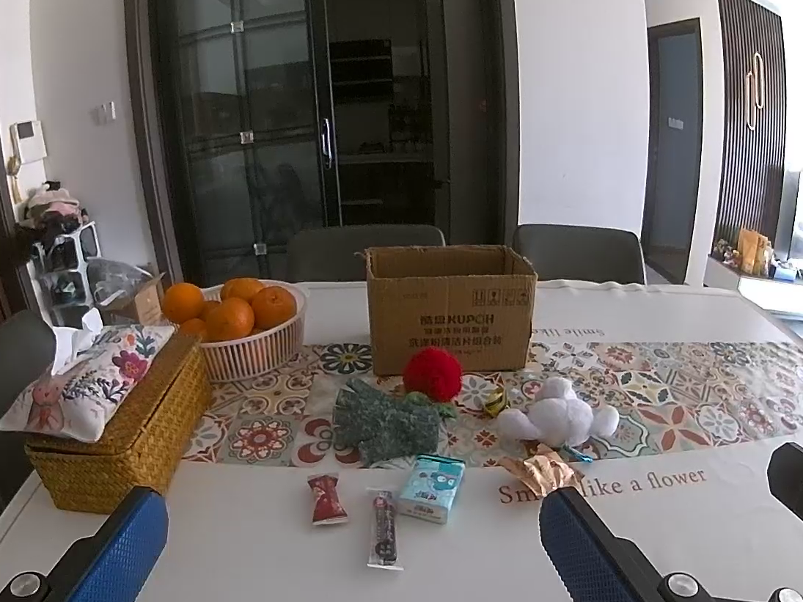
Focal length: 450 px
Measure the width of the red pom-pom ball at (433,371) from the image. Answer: I'd put it at 73 mm.
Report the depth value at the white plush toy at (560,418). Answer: Looks like 471 mm.
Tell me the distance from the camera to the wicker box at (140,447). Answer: Around 423 mm.
